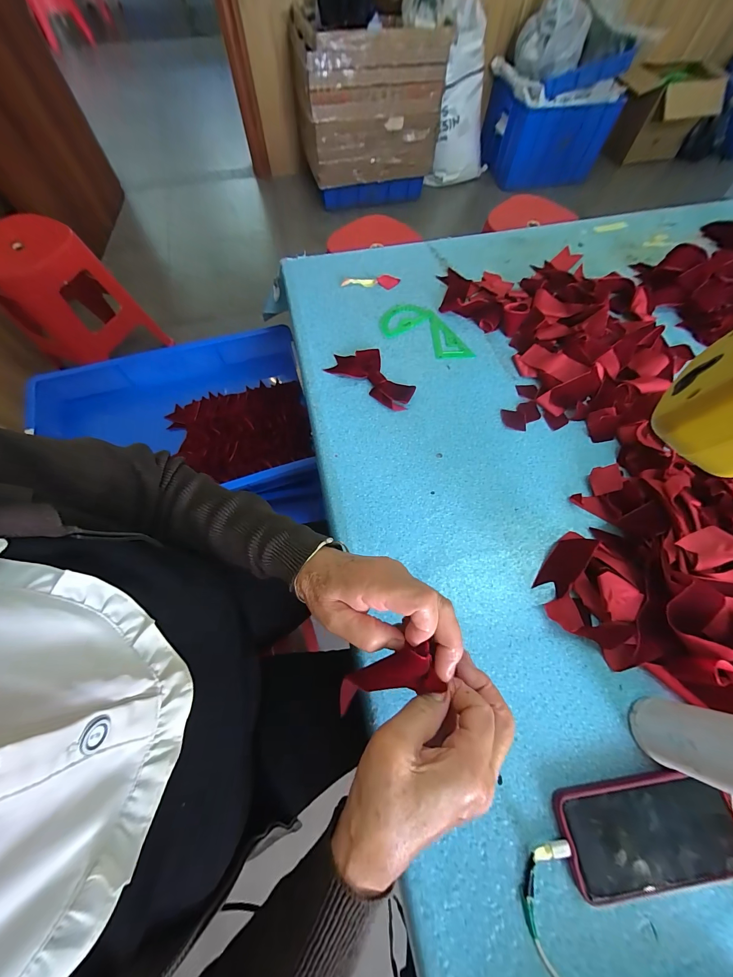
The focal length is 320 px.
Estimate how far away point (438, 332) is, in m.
0.553
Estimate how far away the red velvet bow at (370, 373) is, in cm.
51.3
